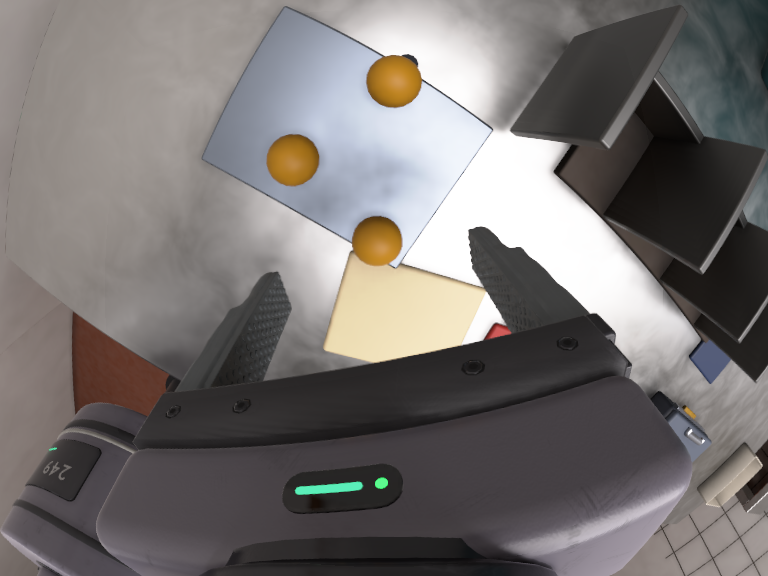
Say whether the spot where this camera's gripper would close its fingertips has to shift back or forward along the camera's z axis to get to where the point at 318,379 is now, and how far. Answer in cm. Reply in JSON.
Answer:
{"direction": "back", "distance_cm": 11.0}

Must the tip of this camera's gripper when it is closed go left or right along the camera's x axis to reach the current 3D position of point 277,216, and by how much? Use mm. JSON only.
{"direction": "left", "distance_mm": 79}

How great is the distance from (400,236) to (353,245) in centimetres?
3.3

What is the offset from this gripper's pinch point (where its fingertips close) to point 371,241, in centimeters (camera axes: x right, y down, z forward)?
(-0.4, -2.1, 4.9)

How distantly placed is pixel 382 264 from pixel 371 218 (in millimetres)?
33

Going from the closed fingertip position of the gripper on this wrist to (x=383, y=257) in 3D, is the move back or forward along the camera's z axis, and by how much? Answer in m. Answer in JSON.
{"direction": "forward", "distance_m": 0.055}

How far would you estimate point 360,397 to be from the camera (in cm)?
6.7

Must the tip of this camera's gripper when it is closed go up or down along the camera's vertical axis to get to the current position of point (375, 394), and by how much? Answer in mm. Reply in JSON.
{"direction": "down", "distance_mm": 30}

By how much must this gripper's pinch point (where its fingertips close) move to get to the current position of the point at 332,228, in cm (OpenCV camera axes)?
(-3.2, -3.3, 6.5)

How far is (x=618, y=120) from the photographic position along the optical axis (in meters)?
0.119

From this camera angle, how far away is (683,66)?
0.202 meters

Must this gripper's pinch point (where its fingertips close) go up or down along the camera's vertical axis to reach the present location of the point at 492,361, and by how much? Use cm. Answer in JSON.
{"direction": "down", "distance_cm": 2.4}

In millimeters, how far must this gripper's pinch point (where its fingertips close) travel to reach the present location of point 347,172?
87

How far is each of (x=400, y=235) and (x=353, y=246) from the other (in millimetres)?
34

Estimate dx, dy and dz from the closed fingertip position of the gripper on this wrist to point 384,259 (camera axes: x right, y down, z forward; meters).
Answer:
(0.005, -0.010, 0.056)

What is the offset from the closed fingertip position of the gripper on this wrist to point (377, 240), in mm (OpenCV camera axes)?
(0, -22, 48)

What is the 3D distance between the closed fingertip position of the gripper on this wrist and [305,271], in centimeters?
11.9

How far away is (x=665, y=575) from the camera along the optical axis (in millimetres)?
1718

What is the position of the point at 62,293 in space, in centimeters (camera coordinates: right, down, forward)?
(-37.0, 0.6, 29.1)

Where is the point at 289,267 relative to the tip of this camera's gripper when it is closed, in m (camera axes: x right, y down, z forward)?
(-0.074, -0.008, 0.101)
